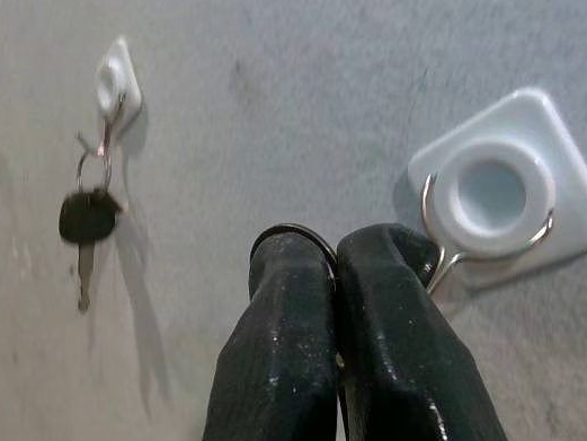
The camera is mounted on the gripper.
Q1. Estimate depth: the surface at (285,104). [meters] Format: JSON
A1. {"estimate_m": 0.168}

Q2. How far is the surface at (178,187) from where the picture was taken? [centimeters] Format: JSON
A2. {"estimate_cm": 22.3}

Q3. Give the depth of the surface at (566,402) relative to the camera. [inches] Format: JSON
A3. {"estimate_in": 4.4}

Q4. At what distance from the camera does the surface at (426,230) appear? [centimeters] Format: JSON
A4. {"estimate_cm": 13.1}

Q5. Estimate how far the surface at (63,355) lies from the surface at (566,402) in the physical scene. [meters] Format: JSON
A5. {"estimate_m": 0.374}

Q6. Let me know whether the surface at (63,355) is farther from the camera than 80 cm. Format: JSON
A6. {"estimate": false}

